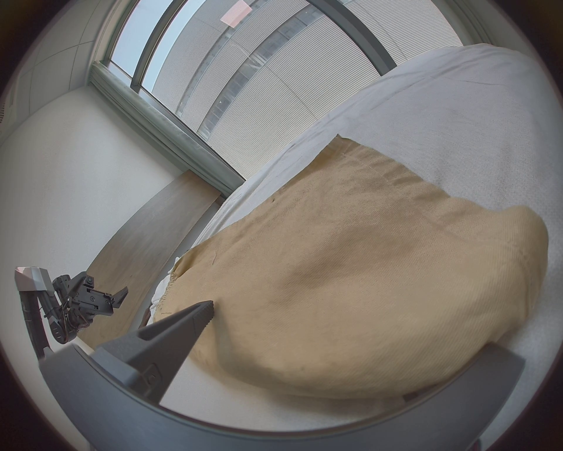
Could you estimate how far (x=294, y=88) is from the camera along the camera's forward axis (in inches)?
31.09

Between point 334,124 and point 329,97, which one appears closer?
point 334,124

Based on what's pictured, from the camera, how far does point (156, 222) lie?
0.878 metres

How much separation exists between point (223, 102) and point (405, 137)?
1.315m

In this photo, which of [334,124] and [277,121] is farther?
[277,121]

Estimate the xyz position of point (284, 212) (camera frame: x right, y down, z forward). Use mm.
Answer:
(3, -14, 160)

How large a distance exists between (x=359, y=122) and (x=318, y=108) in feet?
2.786

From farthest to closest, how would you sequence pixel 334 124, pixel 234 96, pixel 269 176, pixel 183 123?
pixel 183 123 → pixel 234 96 → pixel 269 176 → pixel 334 124

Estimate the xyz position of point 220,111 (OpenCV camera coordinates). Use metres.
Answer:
(-0.484, -0.910, 0.980)

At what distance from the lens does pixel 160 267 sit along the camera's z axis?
0.782 metres

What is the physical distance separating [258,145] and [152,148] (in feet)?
3.437

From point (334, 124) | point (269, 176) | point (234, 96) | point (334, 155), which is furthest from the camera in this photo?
point (234, 96)

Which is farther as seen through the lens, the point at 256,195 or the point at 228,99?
the point at 228,99

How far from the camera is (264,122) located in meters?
0.987

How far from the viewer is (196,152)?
1.074 metres

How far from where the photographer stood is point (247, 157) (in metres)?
1.204

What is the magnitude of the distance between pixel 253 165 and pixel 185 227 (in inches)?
29.23

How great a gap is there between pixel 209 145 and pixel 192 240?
85.5cm

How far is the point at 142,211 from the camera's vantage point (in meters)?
0.828

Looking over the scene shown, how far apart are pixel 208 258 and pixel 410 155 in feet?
0.919

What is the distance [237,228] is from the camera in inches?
8.57

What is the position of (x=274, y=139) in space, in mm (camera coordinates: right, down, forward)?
(-53, -651, 1058)

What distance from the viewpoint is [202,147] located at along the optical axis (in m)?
1.128
